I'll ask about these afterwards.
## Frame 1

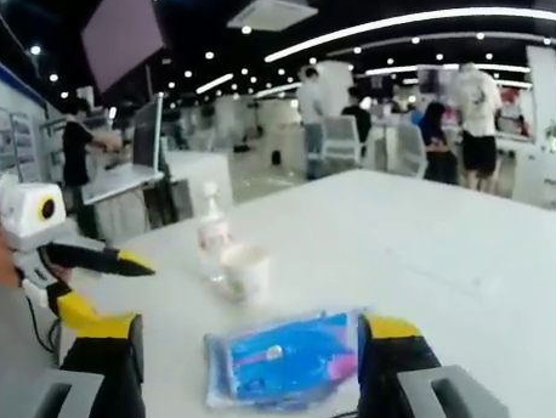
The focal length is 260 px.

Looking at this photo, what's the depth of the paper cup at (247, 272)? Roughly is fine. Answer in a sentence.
The paper cup at (247, 272) appears at a camera distance of 0.34 metres.

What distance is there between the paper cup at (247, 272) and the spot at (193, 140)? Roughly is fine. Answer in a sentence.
The distance from the paper cup at (247, 272) to the spot at (193, 140) is 5.13 metres.

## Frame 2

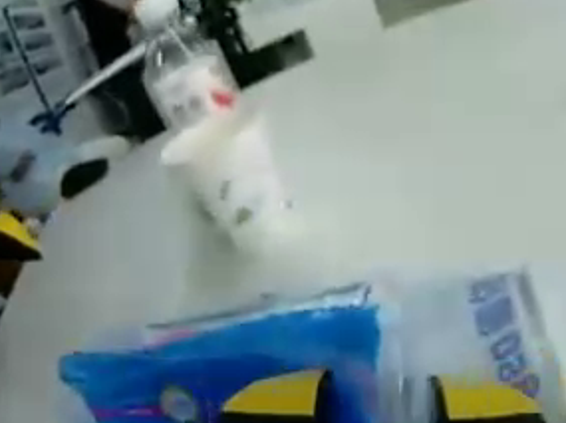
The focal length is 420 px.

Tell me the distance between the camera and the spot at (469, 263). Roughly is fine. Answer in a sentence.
Seen from the camera, the spot at (469, 263) lies at a depth of 0.18 metres.

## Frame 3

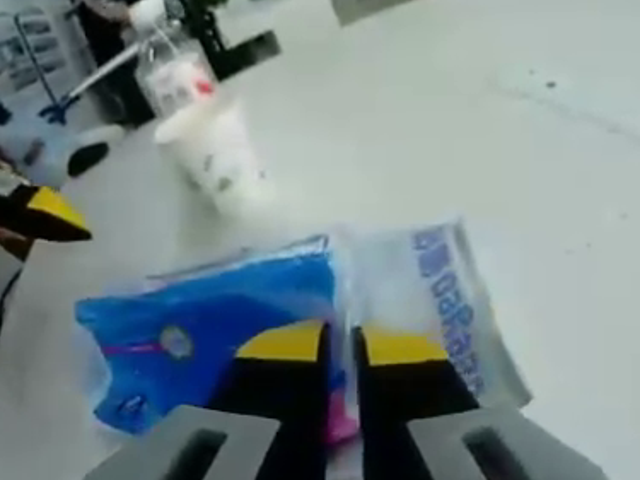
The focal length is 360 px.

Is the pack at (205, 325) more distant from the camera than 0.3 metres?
No.

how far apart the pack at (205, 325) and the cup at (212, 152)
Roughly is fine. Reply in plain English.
Straight-line distance, the pack at (205, 325) to the cup at (212, 152): 0.12 metres.

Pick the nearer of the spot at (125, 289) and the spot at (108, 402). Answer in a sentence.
Weighing the spot at (125, 289) against the spot at (108, 402) for camera distance, the nearer is the spot at (108, 402).

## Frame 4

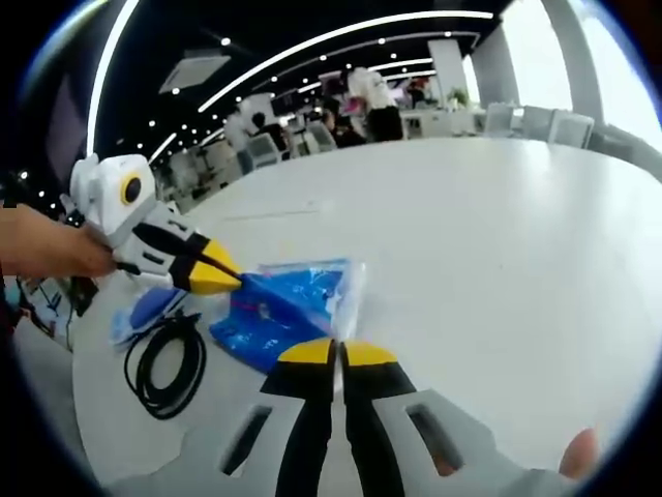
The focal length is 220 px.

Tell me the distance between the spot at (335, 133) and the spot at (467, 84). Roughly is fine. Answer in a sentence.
The estimated distance from the spot at (467, 84) to the spot at (335, 133) is 4.00 metres.

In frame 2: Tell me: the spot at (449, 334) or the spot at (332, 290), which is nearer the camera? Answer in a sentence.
Of the spot at (332, 290) and the spot at (449, 334), the one nearer the lens is the spot at (449, 334).

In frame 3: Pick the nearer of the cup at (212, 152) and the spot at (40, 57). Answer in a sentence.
Between the cup at (212, 152) and the spot at (40, 57), the one that comes first in depth is the cup at (212, 152).

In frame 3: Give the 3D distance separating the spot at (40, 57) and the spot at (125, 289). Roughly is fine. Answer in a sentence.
From the spot at (40, 57) to the spot at (125, 289) it is 3.98 metres.

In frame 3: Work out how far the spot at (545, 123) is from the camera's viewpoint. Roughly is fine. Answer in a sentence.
Judging by eye, the spot at (545, 123) is 0.21 metres from the camera.

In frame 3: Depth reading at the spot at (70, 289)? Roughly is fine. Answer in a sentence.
The z-distance from the camera to the spot at (70, 289) is 0.28 metres.

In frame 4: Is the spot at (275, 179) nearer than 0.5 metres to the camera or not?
No.

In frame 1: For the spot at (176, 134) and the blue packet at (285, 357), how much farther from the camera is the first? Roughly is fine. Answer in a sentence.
The additional distance from the camera to the spot at (176, 134), beyond the blue packet at (285, 357), is 4.50 metres.

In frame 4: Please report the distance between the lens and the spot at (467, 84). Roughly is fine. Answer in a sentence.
Looking through the camera, the spot at (467, 84) is about 3.34 metres away.

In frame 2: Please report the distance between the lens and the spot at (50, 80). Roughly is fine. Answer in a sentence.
The depth at the spot at (50, 80) is 3.44 metres.

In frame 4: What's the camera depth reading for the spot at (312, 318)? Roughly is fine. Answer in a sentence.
The distance from the camera to the spot at (312, 318) is 0.14 metres.

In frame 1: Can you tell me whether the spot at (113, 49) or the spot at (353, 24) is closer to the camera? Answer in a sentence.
Of the two, the spot at (113, 49) and the spot at (353, 24), the one nearest the camera is the spot at (113, 49).

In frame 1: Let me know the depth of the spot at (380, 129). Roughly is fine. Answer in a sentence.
The spot at (380, 129) is at a depth of 3.36 metres.

